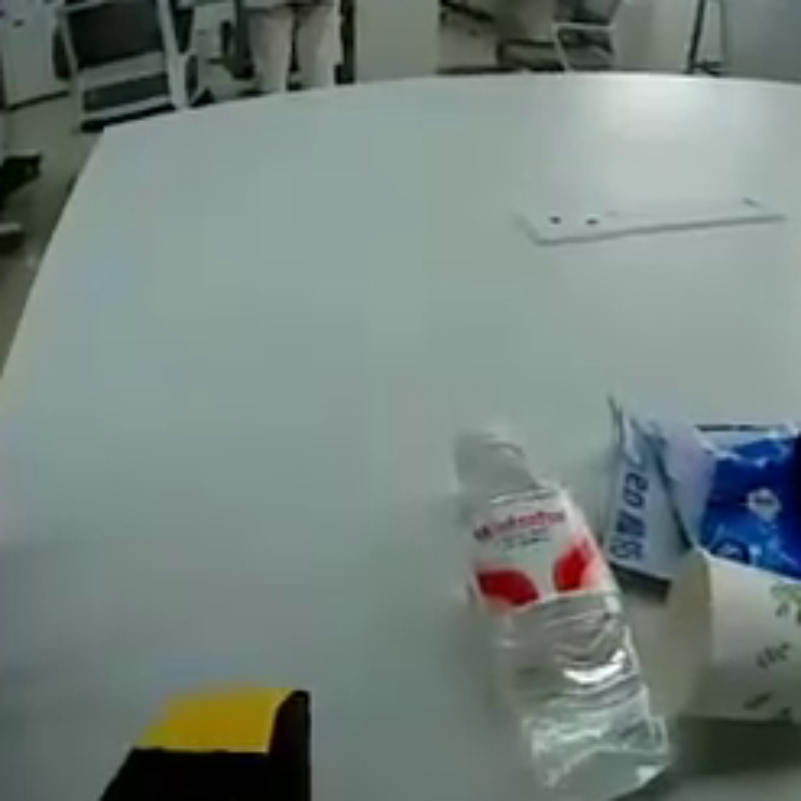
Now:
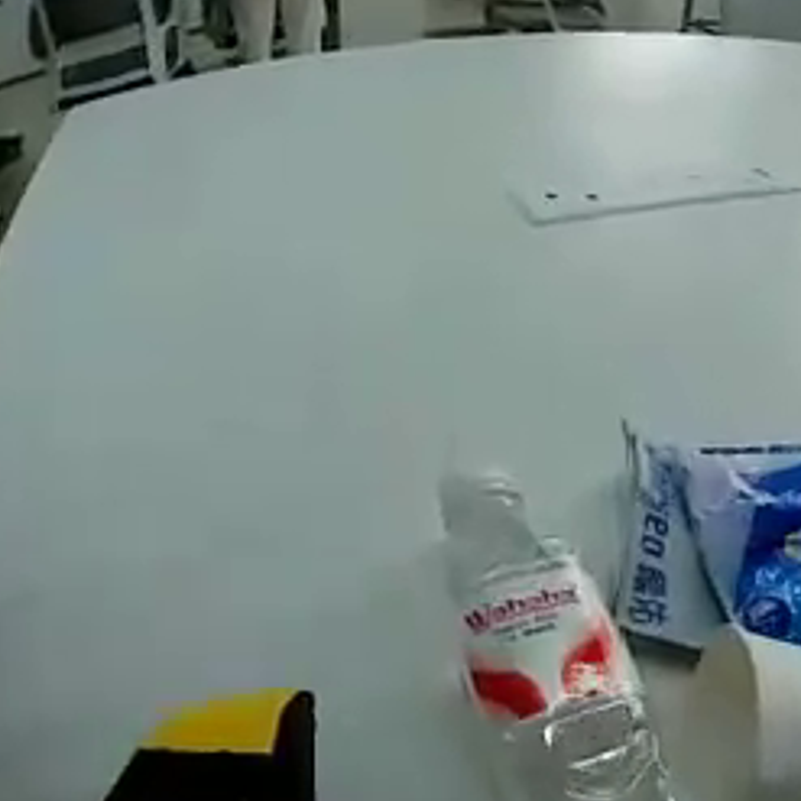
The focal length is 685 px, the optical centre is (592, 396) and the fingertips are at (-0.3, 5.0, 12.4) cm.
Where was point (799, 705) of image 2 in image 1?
[746, 607]
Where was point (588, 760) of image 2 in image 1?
[576, 667]
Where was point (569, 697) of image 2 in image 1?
[558, 595]
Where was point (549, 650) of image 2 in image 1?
[543, 556]
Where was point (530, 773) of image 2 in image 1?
[524, 674]
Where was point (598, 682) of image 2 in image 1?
[582, 584]
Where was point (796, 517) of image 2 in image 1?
[756, 476]
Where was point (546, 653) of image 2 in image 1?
[540, 558]
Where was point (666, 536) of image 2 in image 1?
[645, 491]
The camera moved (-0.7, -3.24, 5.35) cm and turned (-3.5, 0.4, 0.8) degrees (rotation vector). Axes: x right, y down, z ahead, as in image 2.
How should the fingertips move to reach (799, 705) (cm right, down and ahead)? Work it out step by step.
In image 1: (746, 607)
Lens distortion: too large to triangulate
Estimated depth ~ 18.1 cm
Right of the camera ~ 6.1 cm
Down from the camera ~ 9.1 cm
From the fingertips = (right, down, depth) - fingertips = (6.1, 9.1, 18.1) - (-0.3, 5.0, 12.4) = (6.4, 4.1, 5.7) cm
Between the fingers? no
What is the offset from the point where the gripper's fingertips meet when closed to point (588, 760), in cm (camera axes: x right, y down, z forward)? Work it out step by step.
In image 1: (576, 667)
Lens distortion: too large to triangulate
Estimated depth ~ 18.0 cm
Right of the camera ~ -0.1 cm
Down from the camera ~ 10.6 cm
From the fingertips = (right, down, depth) - fingertips = (-0.1, 10.6, 18.0) - (-0.3, 5.0, 12.4) = (0.2, 5.6, 5.6) cm
Between the fingers? no
